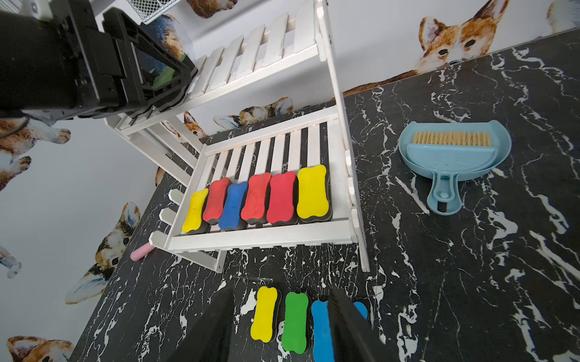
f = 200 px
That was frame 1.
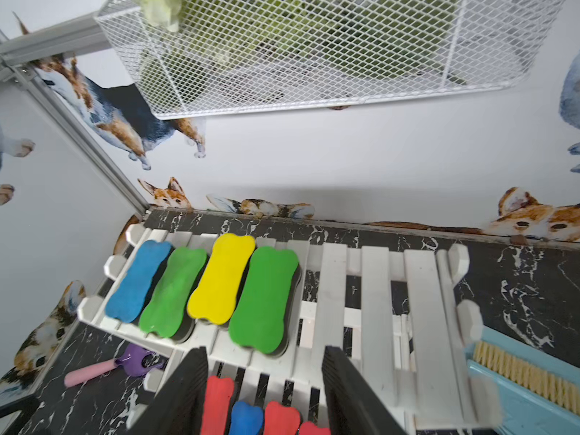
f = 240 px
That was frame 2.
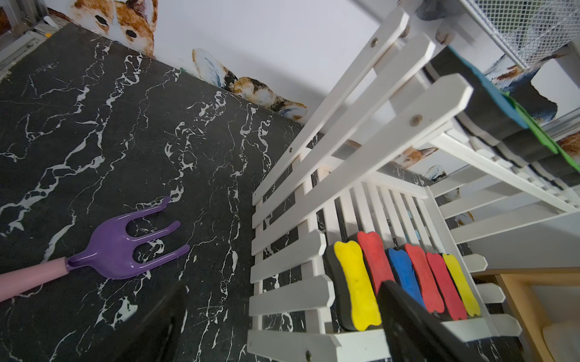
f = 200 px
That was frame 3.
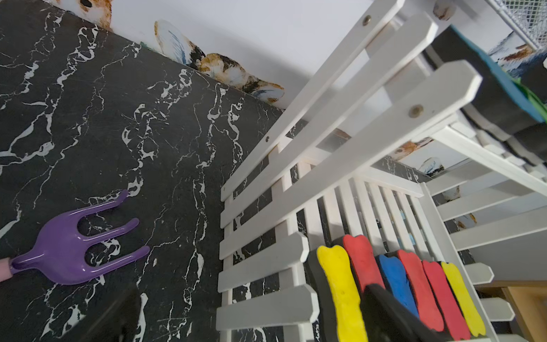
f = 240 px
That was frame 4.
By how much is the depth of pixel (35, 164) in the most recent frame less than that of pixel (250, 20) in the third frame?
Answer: 0.138 m
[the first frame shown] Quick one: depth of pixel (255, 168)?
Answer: 0.369 m
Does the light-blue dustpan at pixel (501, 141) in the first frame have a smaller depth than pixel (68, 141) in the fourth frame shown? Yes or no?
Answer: no
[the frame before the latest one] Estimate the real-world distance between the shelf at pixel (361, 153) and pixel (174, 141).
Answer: 0.310 m
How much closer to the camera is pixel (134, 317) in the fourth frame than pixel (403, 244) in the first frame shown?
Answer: 0.227 m
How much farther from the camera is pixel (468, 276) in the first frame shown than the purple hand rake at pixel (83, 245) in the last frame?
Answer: 0.035 m
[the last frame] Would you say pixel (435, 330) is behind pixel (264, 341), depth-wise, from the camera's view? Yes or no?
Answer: no
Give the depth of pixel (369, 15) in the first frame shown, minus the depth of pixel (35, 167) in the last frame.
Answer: 0.197 m
